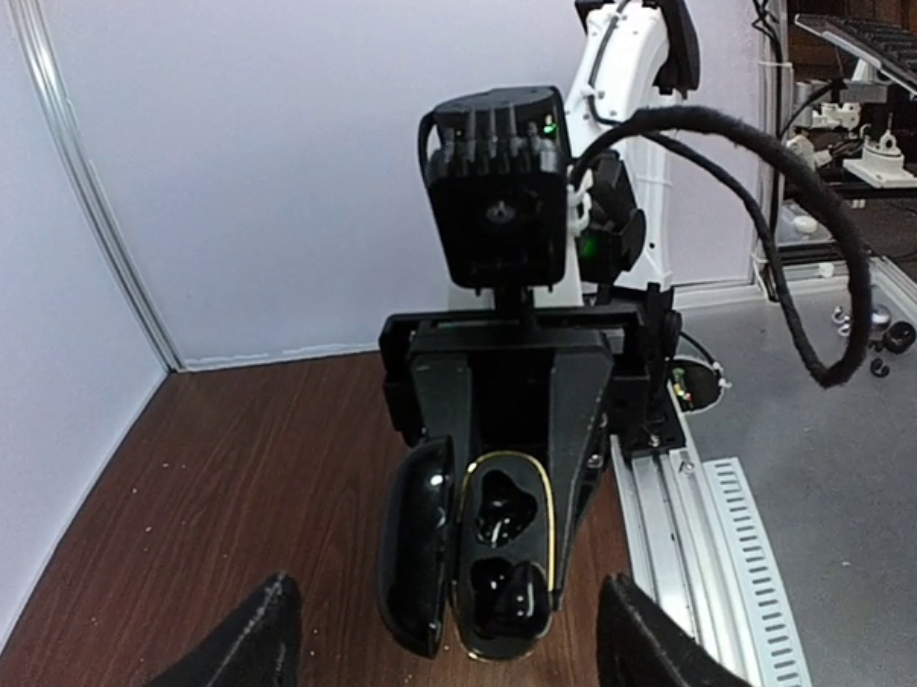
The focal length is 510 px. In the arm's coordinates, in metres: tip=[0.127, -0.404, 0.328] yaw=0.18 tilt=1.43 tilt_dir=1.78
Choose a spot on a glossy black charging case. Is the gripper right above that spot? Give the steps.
Glossy black charging case: pixel (507, 558)
Going straight down, the gripper lands at: (463, 633)
Offset right in the image ≈ 0.011 m
Offset up in the image ≈ 0.017 m
Image right, in the arm's axes = (cos(yaw), sin(yaw)) = (cos(0.18), sin(0.18)) = (0.984, 0.179)
Image up, in the arm's axes = (-sin(yaw), cos(yaw)) = (-0.179, 0.984)
Move = offset right · image right + offset up · image up = 0.011 · (0.984, 0.179) + 0.017 · (-0.179, 0.984) = (0.008, 0.019) m
New position = tip + move = (0.127, -0.404) + (0.008, 0.019) = (0.135, -0.385) m
Distance to move = √(0.008² + 0.019²) = 0.021 m
Lined up (within 0.02 m)? 0.021 ≥ 0.02, so no
